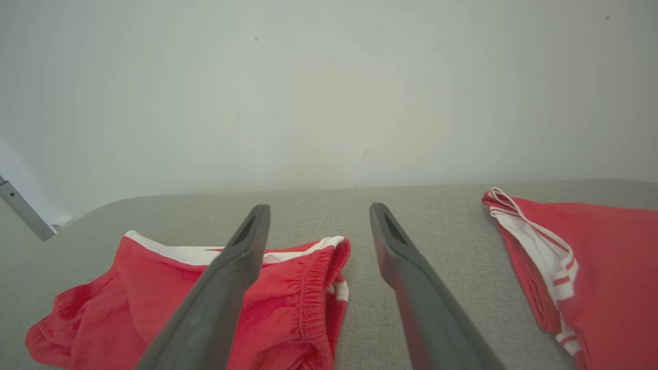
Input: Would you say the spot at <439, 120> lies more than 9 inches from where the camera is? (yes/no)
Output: yes
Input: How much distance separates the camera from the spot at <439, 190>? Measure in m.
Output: The depth is 0.357 metres.
